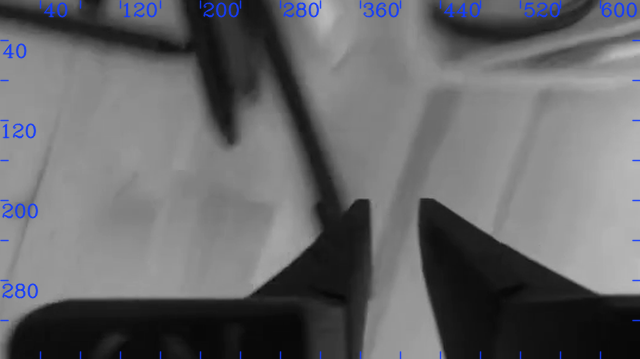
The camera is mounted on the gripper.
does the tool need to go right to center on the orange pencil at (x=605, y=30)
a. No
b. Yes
b.
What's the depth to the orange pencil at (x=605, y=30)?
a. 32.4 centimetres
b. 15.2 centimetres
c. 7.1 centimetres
b.
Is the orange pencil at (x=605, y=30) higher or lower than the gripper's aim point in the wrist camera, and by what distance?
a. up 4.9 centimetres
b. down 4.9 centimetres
a.
